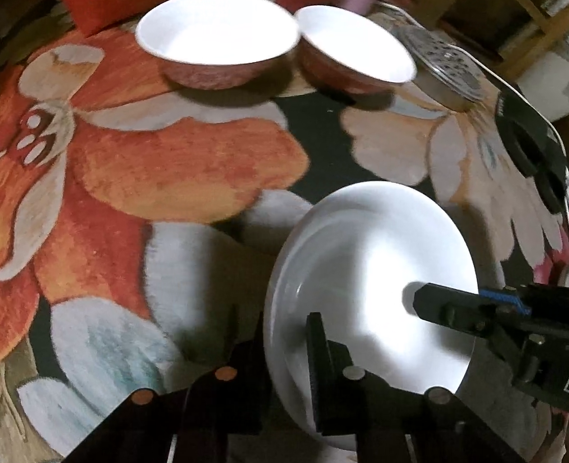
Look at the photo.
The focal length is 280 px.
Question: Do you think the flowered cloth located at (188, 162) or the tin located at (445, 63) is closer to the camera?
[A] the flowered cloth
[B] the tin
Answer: [A]

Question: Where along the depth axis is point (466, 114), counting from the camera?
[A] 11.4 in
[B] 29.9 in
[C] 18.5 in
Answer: [A]

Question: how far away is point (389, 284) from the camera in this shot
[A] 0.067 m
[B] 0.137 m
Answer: [B]

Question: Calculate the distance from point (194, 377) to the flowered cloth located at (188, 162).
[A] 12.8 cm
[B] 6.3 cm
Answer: [A]

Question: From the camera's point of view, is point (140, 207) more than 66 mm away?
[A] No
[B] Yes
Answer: [B]

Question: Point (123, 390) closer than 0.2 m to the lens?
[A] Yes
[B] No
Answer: [A]

